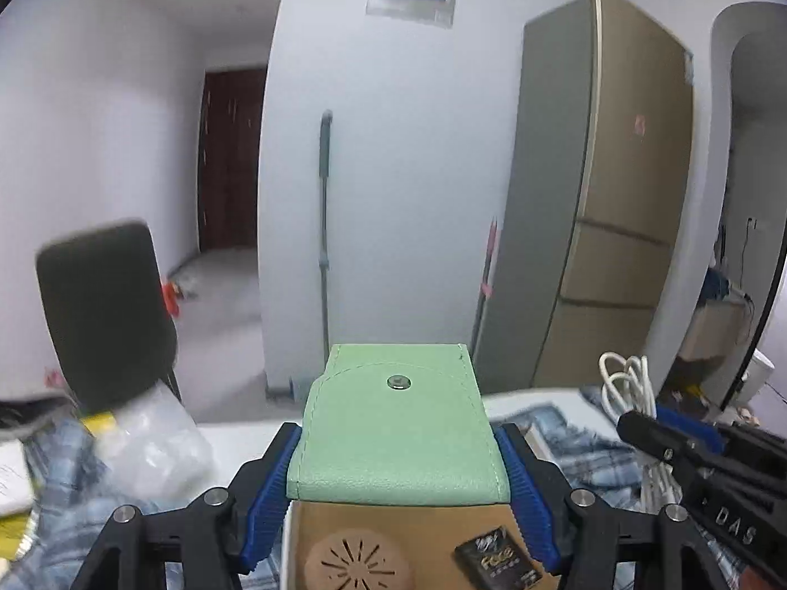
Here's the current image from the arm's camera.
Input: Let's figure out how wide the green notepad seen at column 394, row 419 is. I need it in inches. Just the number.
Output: 2.6
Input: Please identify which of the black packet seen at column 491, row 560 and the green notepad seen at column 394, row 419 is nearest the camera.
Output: green notepad
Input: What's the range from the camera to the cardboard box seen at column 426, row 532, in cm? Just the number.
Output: 26.6
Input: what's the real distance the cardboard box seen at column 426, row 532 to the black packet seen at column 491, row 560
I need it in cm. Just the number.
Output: 6.5
